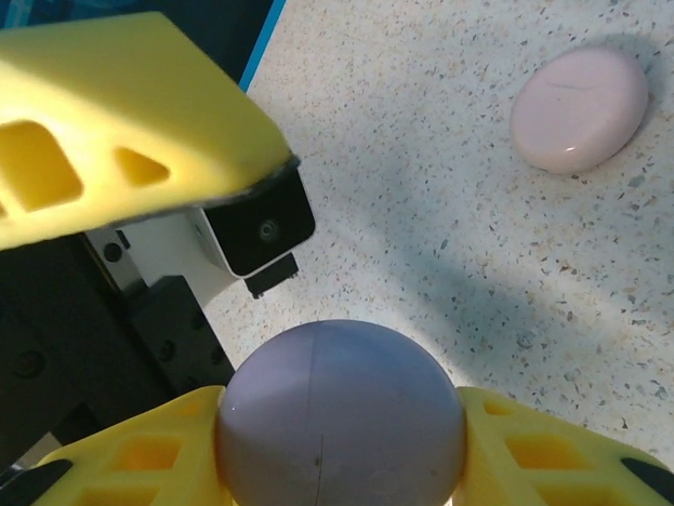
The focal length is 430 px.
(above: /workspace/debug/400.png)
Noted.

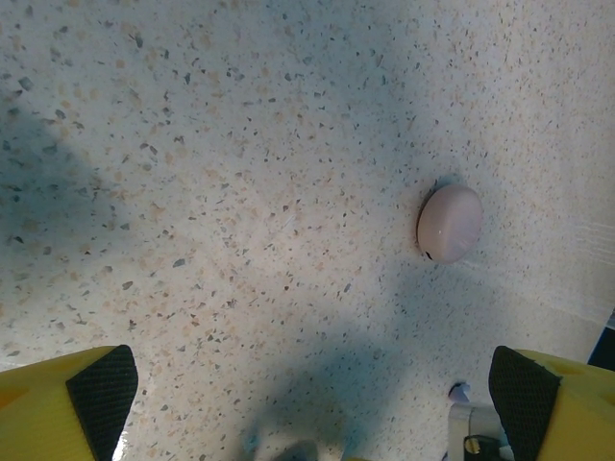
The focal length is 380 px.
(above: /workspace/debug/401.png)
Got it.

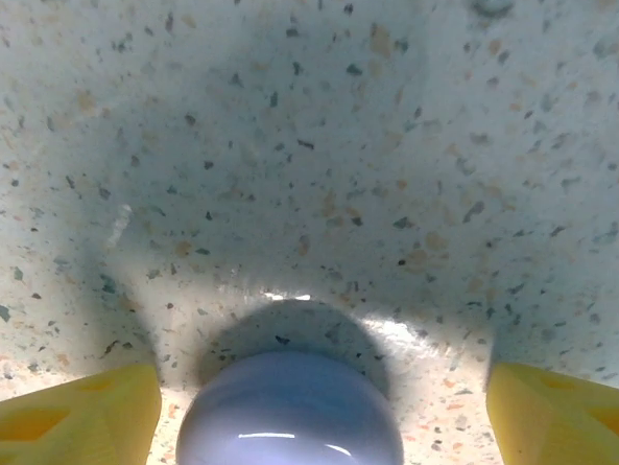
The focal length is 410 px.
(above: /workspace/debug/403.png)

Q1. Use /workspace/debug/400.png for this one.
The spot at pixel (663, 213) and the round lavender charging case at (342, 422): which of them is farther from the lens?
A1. the spot at pixel (663, 213)

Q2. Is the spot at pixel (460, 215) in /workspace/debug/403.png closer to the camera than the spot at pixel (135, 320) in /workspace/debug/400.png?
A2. yes

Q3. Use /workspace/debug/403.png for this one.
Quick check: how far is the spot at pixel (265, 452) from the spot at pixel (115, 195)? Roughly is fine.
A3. 2 inches

